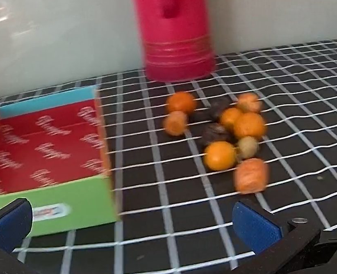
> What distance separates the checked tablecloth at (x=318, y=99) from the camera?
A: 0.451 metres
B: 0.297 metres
A
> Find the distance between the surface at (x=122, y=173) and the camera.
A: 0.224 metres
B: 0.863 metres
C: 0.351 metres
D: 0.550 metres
C
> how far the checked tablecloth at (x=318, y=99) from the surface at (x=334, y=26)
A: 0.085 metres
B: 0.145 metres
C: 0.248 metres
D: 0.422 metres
D
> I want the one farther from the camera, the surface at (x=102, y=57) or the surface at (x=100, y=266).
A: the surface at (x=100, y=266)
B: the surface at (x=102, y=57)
B
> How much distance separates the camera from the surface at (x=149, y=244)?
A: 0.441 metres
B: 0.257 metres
B
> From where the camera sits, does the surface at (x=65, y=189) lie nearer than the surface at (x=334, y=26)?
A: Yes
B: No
A
